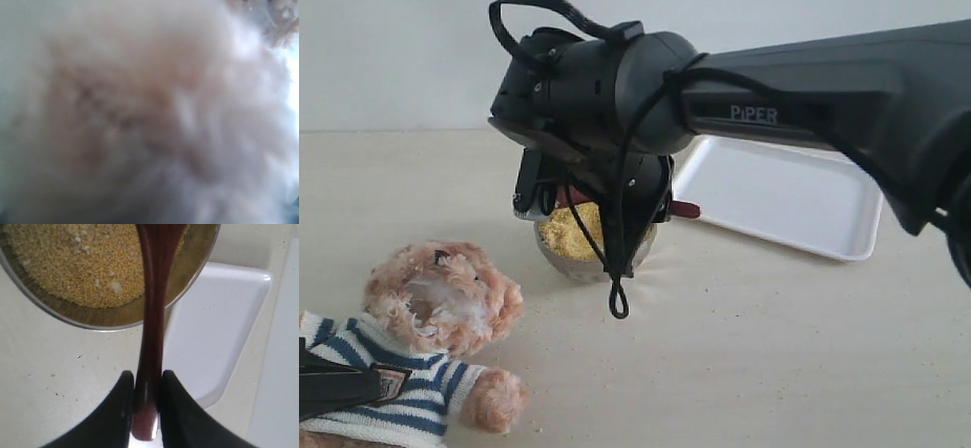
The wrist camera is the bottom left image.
Need the farther of the spot at column 156, row 403 and the flat white tray at column 219, row 327 from the camera.
The flat white tray at column 219, row 327, it's more distant.
The spot at column 127, row 286 vs the spot at column 96, row 336: is the first one farther from the camera? Yes or no?
no
Could you work out the distance between the spot at column 152, row 251 and the flat white tray at column 219, row 327 (inches)? Roughly is fine.
roughly 11 in
Figure out whether the spot at column 284, row 389 or the spot at column 152, row 251 is nearer the camera.
The spot at column 152, row 251 is the nearer one.
If I'm looking through this camera, how far away is the spot at column 84, row 325 (inches)? Roughly is fine.
5 in.
Camera-to-spot at column 227, row 423 range (inches)? Roughly is fine.
22 in or so.
